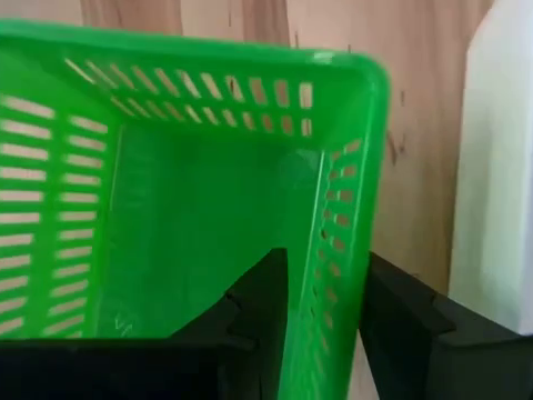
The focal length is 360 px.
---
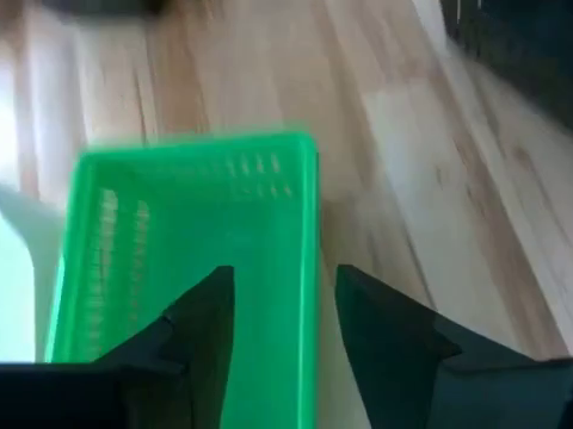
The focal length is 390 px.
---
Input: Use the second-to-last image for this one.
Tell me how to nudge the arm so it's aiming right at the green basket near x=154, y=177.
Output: Left by 7 cm, then up by 1 cm
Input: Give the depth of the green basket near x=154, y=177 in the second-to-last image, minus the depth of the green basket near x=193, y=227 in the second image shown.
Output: -7 cm
